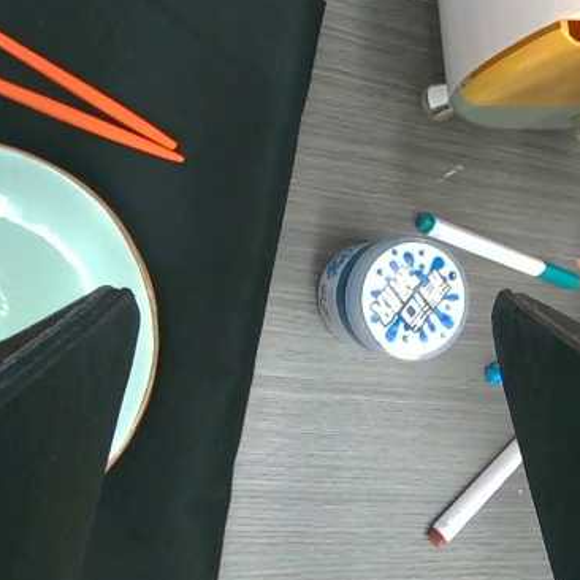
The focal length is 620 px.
Is the round blue-patterned tin at pixel [395, 293] narrow enough to grasp if the fingers open to 8 cm? (yes/no)
=> yes
If we moved the round blue-patterned tin at pixel [395, 293] instead of the camera, which way sideways would it need to go to be horizontally centred in the photo?
=> left
